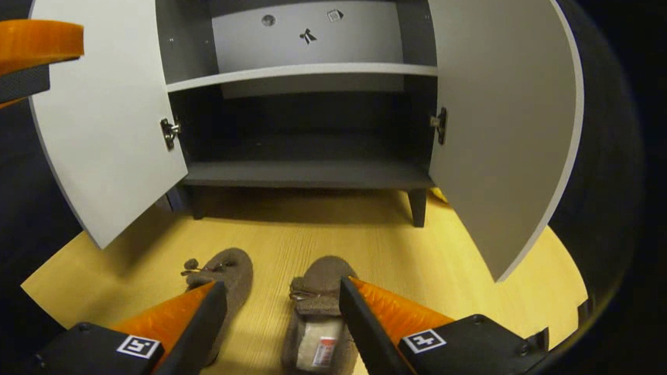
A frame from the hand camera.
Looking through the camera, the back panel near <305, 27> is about 0.496 meters away.
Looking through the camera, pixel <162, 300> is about 0.283 meters away.
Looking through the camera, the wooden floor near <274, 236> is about 0.452 meters away.
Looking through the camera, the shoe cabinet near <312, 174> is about 0.425 meters away.
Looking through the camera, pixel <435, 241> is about 0.432 meters away.
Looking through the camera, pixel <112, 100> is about 0.215 meters away.
